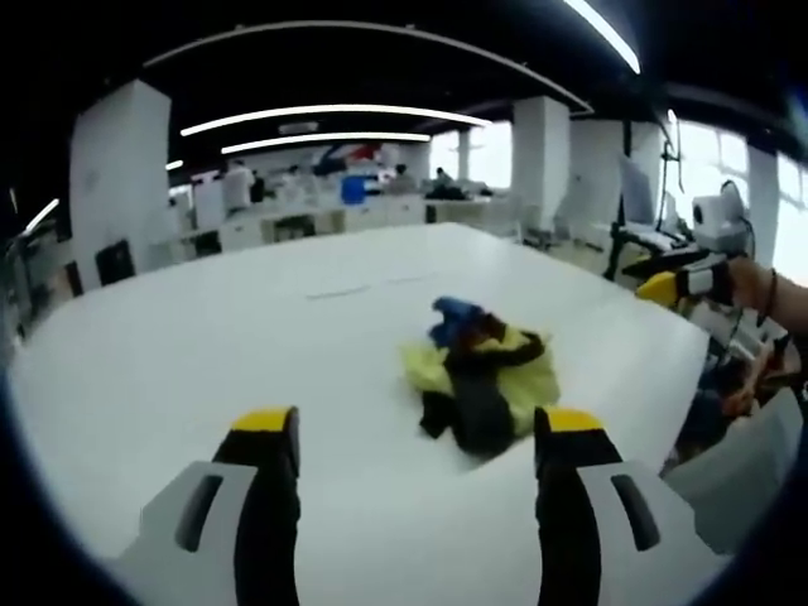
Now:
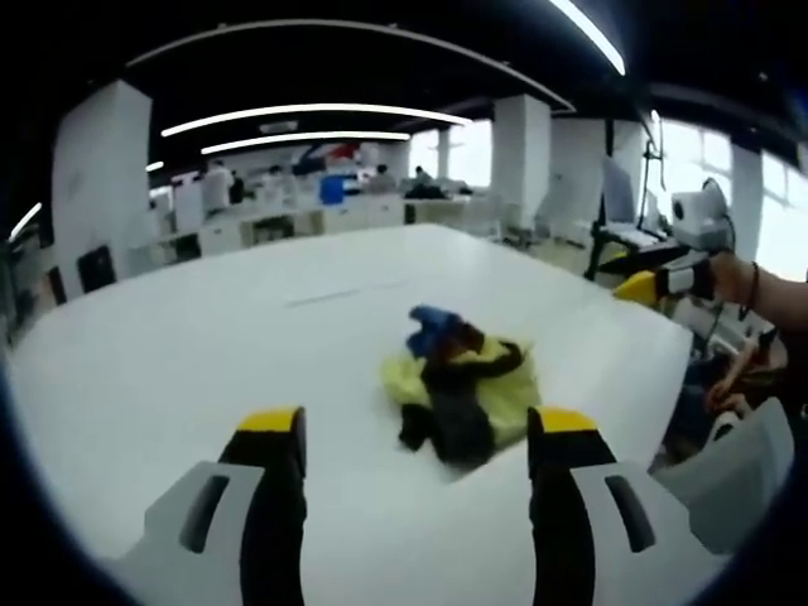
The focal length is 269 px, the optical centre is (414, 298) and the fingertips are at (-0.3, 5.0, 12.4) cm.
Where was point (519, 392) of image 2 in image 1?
[538, 380]
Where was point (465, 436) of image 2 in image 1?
[485, 423]
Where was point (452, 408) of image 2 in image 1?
[474, 394]
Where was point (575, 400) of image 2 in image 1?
[593, 399]
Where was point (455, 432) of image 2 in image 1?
[475, 419]
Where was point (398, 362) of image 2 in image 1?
[420, 352]
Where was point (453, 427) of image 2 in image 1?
[475, 413]
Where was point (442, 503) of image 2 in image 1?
[458, 491]
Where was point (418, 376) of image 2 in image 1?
[440, 364]
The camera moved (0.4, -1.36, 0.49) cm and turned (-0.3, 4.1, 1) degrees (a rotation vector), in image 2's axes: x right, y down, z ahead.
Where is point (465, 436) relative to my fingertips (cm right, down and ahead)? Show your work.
Match in image 1: (485, 423)
Lens distortion: too large to triangulate
Depth by eye ≈ 20.7 cm
Right of the camera ≈ 4.4 cm
Down from the camera ≈ 11.9 cm
Offset = (right, down, depth) − fingertips = (4.4, 11.9, 20.7) − (-0.3, 5.0, 12.4) = (4.7, 6.9, 8.3) cm
Between the fingers? no
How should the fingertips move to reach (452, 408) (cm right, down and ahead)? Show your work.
Match in image 1: (474, 394)
Lens distortion: small
Without the rotation = (474, 394) rotated by (0.3, -4.1, -1) degrees = (456, 390)
Parallax in y = 390 − 408 = -18 px
Pixels from centre = 390 − 298 = 92 px
Depth = (focal length × move down − pixels from centre × move ahead) / parallax = (269 × (-1.36) − 92 × 0.49) / (-18) = (-365.84 − 45.08) / (-18) = -410.92 / (-18) = 22.8 cm
Right of the camera ≈ 3.5 cm
Down from the camera ≈ 10.0 cm
Offset = (right, down, depth) − fingertips = (3.5, 10.0, 22.8) − (-0.3, 5.0, 12.4) = (3.8, 5.0, 10.4) cm
Between the fingers? no
